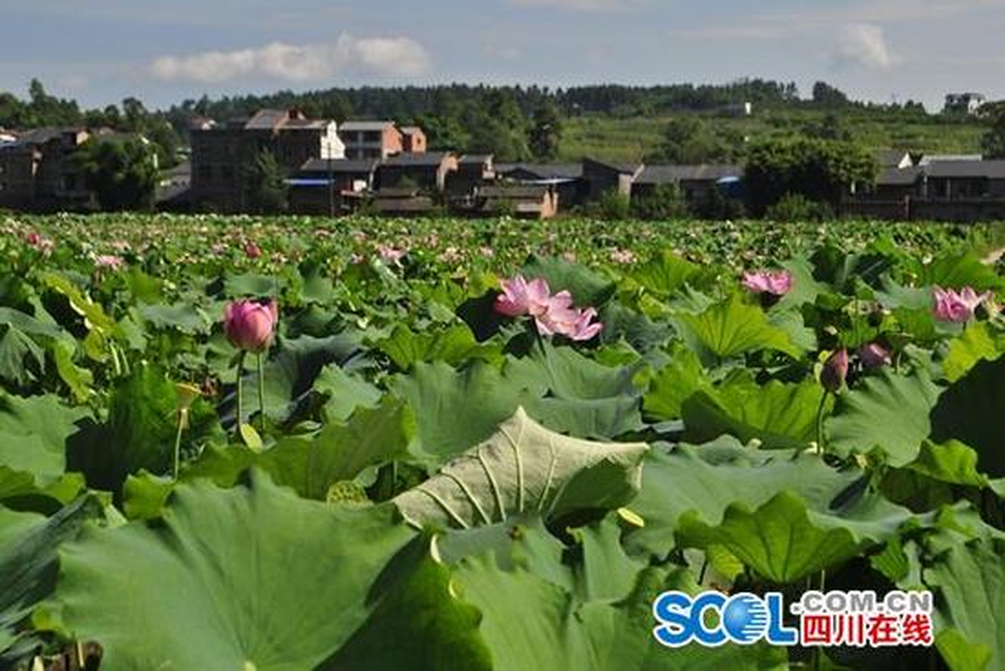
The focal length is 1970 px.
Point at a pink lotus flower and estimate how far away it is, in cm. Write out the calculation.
Position in the image: (547, 309)
Opposite edges: (503, 289), (598, 331)
Size in the image = √((598 - 503)² + (331 - 289)²) = 104 px
Real size ≈ 20.7 cm
Depth = focal length × real size / size in the image = 1970 × 20.7 / 104 = 392.1 cm
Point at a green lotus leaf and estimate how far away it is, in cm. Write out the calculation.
Position in the image: (525, 478)
Opposite edges: (395, 500), (640, 459)
Size in the image = √((640 - 395)² + (500 - 459)²) = 248 px
Real size ≈ 46.7 cm
Depth = focal length × real size / size in the image = 1970 × 46.7 / 248 = 371.0 cm
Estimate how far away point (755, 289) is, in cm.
413.2
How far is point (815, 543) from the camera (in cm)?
366.6
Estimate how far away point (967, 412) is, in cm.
380.1
